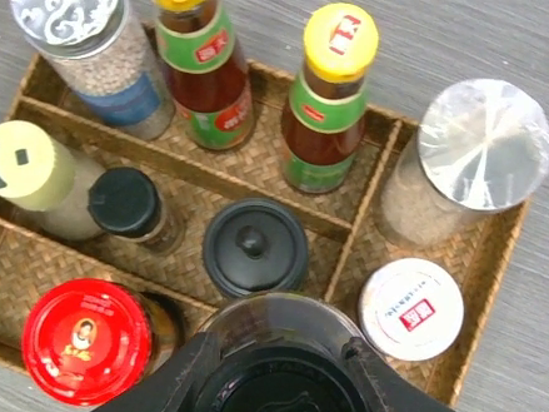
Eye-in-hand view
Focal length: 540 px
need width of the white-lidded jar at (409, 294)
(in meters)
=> 0.06m
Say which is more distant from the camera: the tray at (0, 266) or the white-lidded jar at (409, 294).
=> the tray
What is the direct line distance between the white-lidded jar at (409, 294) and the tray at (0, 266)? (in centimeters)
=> 31cm
